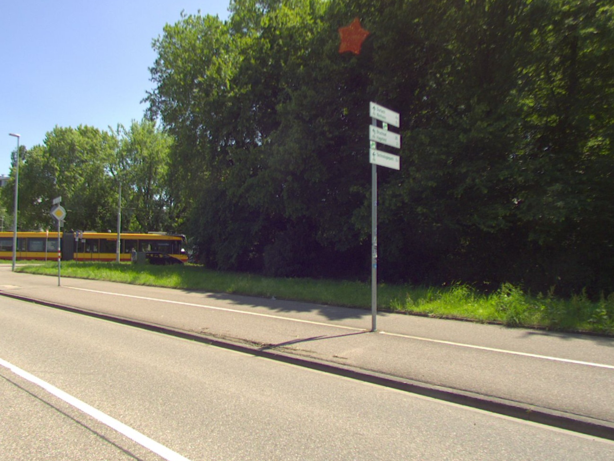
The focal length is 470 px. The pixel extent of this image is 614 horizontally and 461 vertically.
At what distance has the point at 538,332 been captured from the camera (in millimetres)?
8650

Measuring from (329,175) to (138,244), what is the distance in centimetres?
3574

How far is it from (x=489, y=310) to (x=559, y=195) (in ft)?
18.9

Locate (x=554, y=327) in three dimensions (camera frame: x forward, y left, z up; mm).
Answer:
(8839, -4238, -1642)

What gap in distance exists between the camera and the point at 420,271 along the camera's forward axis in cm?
2192

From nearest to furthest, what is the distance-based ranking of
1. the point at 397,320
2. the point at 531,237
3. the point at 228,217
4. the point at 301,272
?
1. the point at 397,320
2. the point at 531,237
3. the point at 301,272
4. the point at 228,217

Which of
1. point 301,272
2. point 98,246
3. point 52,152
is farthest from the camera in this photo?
point 52,152

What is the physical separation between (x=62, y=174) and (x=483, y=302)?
62323 millimetres

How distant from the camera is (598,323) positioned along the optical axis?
28.9 feet

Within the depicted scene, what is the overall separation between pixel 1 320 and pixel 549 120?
19400mm

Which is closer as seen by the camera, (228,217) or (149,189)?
(228,217)

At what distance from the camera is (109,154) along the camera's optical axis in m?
63.2

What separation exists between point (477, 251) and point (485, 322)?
11252 millimetres

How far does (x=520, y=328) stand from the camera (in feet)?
29.5

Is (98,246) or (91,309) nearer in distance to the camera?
(91,309)

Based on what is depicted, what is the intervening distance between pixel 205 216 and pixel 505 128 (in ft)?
77.4

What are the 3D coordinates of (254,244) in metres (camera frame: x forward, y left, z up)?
(26.28, 2.98, -0.80)

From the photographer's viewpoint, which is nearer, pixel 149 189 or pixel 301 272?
pixel 301 272

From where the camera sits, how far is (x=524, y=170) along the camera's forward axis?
13968 millimetres

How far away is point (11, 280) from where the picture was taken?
21614 mm

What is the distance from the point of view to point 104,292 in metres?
15.3

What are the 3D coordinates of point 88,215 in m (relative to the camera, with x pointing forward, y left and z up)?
(63.64, 30.97, 2.10)

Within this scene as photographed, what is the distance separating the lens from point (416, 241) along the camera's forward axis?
2365cm
